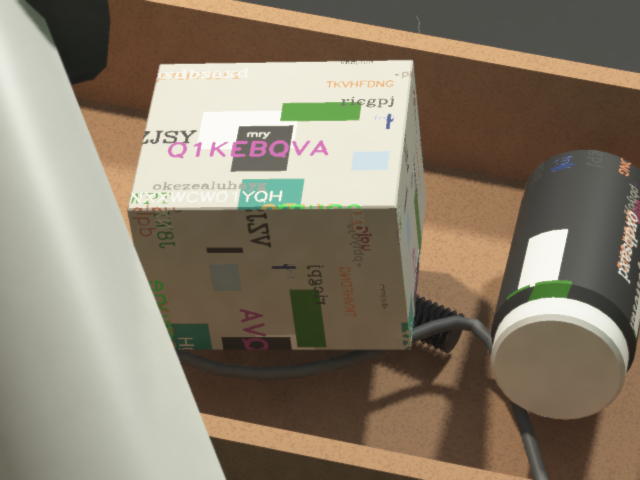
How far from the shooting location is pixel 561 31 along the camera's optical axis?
1400 millimetres

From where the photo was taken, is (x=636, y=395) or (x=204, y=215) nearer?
(x=204, y=215)

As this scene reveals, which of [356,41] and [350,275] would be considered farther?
[356,41]

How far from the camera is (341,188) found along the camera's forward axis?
114.3cm

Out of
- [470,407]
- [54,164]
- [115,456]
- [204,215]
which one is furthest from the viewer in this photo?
[470,407]

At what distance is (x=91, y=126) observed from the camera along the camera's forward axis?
1337mm

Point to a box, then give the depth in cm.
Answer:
(282, 204), 113.9 cm

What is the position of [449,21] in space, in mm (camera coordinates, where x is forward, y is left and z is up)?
(1403, -66, 112)

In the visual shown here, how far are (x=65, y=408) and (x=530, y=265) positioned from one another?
606 millimetres

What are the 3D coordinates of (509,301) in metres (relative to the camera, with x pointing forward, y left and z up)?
(1.171, -0.081, -0.026)

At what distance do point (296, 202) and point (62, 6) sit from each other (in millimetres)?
475

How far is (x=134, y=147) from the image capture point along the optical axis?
132.8 cm

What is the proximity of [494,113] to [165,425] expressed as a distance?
28.06 inches

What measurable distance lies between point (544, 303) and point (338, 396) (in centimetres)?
11.8

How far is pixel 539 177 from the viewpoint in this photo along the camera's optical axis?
4.063 feet

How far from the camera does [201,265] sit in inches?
45.81

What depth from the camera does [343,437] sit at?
120.7cm

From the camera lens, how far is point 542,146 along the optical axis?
1.302 meters
